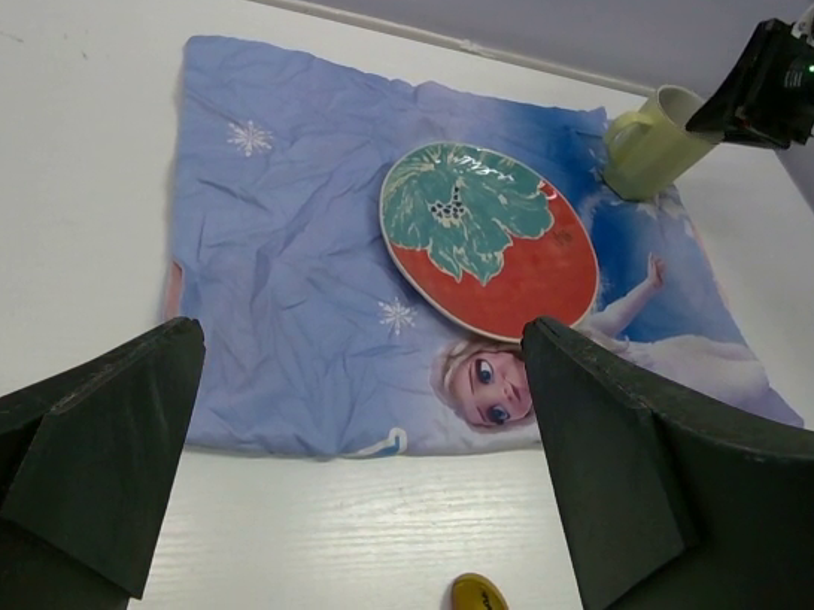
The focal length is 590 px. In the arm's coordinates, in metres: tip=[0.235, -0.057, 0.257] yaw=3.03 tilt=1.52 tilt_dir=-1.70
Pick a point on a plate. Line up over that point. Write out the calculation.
Plate: at (482, 236)
Spot straight below the gripper: (235, 527)
Error right in the image ≈ 0.184 m
Error up in the image ≈ 0.255 m
Image right, in the arm's axes = (cos(yaw), sin(yaw)) = (cos(3.03), sin(3.03)) = (-0.994, 0.111)
Image up, in the arm's axes = (-sin(yaw), cos(yaw)) = (-0.111, -0.994)
Move = error right × image right + error up × image up = 0.184 × (-0.994, 0.111) + 0.255 × (-0.111, -0.994) = (-0.211, -0.233) m
New position = tip + move = (0.235, -0.057) + (-0.211, -0.233) = (0.024, -0.290) m
Distance to move = √((-0.211)² + (-0.233)²) = 0.314 m
Lined up already (within 0.02 m)? 0.314 ≥ 0.02, so no
